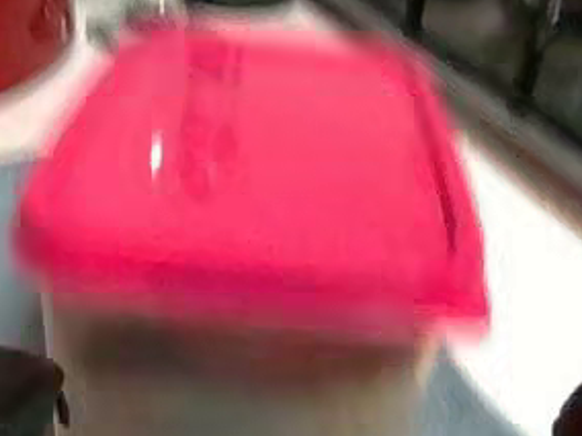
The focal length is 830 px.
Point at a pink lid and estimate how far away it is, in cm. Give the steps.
Location: (257, 177)
Edges: (45, 159), (470, 196)
Apparent span = √((470 − 45)² + (196 − 159)²) = 427 px
Actual span ≈ 6.2 cm
Distance = focal length × actual span / apparent span = 830 × 6.2 / 427 = 12.1 cm
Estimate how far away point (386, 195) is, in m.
0.121
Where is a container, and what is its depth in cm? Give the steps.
Location: (246, 234)
Edges: (47, 310), (484, 297)
Apparent span = √((484 − 47)² + (310 − 297)²) = 437 px
Actual span ≈ 5.7 cm
Distance = focal length × actual span / apparent span = 830 × 5.7 / 437 = 10.8 cm
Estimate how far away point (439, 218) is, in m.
0.117
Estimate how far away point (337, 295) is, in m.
0.101
